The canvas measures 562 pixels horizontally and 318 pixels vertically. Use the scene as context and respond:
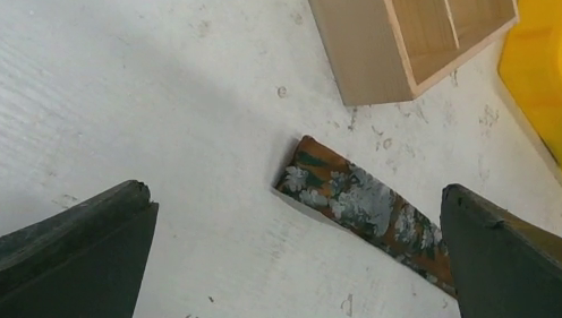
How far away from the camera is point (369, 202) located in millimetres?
297

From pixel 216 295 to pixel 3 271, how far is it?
17.7cm

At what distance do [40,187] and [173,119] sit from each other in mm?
65

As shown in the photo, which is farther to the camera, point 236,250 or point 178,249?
point 236,250

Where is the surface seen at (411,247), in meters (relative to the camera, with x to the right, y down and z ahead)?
(0.090, 0.061, 0.335)

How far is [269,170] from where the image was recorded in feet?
0.896

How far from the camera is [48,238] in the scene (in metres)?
0.100

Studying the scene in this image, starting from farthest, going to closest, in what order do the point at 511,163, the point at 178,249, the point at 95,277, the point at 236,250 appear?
the point at 511,163 > the point at 236,250 > the point at 178,249 > the point at 95,277

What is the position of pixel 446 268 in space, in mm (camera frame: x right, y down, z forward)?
(125, 82, 365)

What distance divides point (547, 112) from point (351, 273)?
0.928 ft

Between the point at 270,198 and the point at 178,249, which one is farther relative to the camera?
the point at 270,198

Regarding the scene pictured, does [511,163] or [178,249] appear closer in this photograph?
[178,249]

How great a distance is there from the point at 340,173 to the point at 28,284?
0.678 ft

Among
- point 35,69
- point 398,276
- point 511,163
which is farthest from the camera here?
point 511,163

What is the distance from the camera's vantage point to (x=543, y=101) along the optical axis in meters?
0.447

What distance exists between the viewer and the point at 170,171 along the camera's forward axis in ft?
0.773

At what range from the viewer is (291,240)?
0.284 meters

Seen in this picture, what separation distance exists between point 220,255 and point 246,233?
0.061 ft

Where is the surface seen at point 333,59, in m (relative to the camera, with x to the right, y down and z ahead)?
(0.033, -0.062, 0.299)

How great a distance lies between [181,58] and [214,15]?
0.031m

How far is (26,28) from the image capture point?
0.195 m

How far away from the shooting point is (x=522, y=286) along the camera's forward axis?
0.289ft

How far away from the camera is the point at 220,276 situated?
0.832 ft
